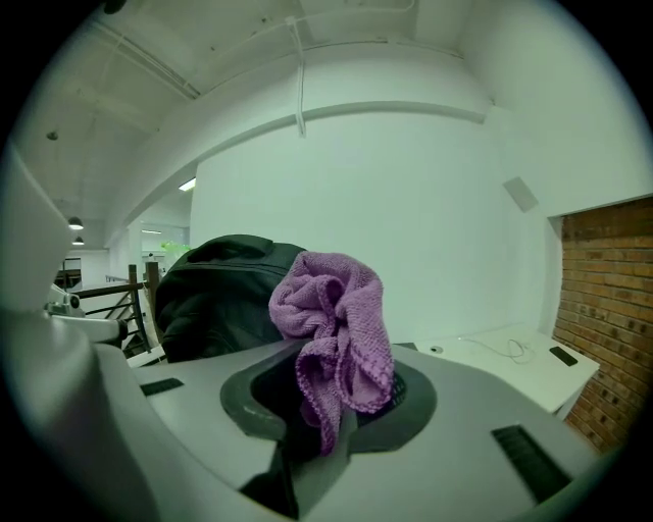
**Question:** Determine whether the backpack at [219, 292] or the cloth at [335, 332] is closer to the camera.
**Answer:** That would be the cloth.

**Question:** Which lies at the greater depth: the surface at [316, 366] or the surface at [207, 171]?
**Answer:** The surface at [207, 171], I'd say.

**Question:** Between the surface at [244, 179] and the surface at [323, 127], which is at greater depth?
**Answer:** That's the surface at [244, 179].

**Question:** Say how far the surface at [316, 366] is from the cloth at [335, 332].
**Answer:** About 0.023 m, straight-line.

